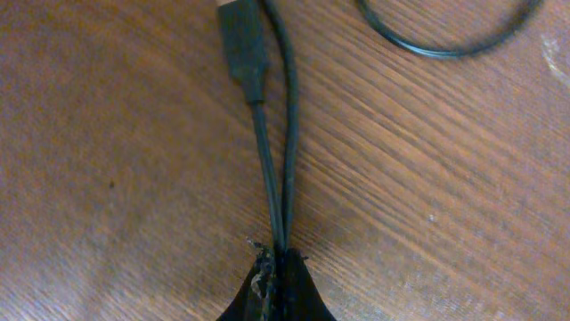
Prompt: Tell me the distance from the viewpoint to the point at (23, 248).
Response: It's 0.098 m away.

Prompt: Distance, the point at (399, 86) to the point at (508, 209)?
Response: Straight line: 0.059 m.

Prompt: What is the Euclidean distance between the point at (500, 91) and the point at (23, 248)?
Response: Around 0.179 m.

